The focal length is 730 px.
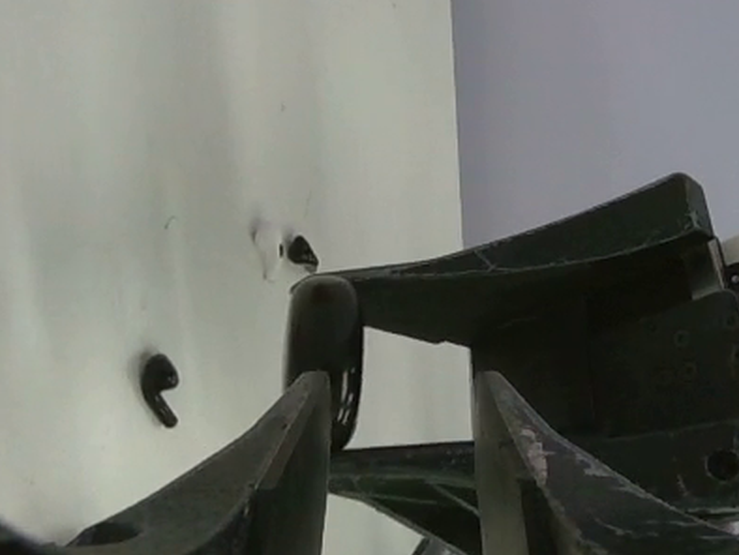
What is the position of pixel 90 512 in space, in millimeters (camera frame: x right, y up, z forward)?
(-102, -86, 271)

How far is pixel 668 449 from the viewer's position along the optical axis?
0.587 feet

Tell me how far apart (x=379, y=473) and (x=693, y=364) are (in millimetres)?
92

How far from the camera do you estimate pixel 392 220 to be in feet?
1.913

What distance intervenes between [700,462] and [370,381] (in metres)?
0.370

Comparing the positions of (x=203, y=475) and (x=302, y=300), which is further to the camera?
(x=302, y=300)

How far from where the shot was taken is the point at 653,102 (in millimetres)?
755

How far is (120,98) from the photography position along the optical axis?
0.290 meters

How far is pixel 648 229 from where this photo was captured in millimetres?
205

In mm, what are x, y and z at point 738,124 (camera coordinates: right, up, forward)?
(378, 157, 728)

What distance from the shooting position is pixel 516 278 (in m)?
0.215

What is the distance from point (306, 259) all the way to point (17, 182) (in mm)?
193

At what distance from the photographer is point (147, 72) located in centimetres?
30.5

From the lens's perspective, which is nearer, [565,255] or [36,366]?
[565,255]

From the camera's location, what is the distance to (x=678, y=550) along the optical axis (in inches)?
2.37

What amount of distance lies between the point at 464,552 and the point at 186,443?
0.148 m

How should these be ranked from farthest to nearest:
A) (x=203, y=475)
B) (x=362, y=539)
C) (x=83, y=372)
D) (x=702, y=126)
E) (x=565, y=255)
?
(x=702, y=126) → (x=362, y=539) → (x=83, y=372) → (x=565, y=255) → (x=203, y=475)

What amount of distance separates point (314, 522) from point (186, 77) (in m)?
0.262

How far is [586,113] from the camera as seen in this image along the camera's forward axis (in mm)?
782

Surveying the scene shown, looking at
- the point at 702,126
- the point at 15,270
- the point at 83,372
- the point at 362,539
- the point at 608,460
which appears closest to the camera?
the point at 608,460

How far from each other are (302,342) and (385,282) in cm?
4.0

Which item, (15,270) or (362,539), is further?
(362,539)

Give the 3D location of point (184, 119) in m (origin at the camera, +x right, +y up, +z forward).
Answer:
(-0.081, 0.070, 0.330)
